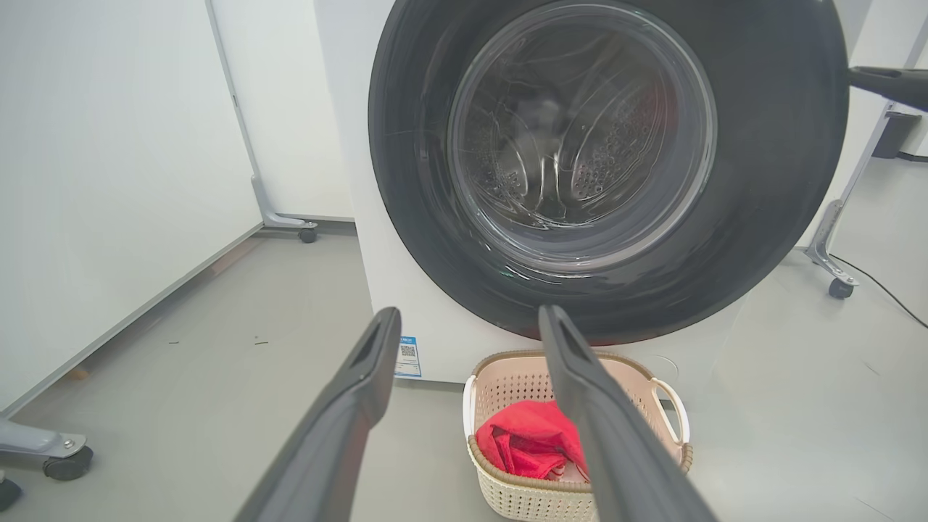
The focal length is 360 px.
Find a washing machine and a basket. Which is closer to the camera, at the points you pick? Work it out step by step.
Washing machine: at (591, 146), depth: about 46.4 cm
Basket: at (510, 379), depth: about 57.3 cm
Compare the depths: 46.4 < 57.3
Answer: washing machine
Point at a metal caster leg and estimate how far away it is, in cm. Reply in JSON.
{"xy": [842, 285], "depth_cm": 89.8}
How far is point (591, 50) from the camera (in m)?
0.392
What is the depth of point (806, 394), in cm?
64.6
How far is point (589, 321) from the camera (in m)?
0.462
